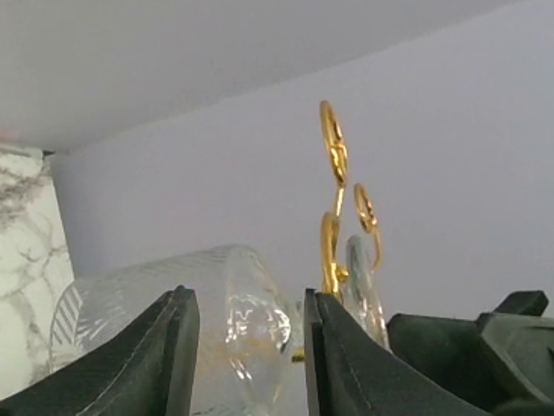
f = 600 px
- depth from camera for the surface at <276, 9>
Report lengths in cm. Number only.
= 48.3
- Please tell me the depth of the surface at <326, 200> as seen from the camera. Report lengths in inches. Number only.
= 24.6
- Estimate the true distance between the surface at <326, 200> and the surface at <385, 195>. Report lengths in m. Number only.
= 0.061
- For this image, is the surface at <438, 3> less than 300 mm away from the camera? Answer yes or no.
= no
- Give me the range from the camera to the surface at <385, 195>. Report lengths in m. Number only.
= 0.609
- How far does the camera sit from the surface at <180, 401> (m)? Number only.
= 0.130
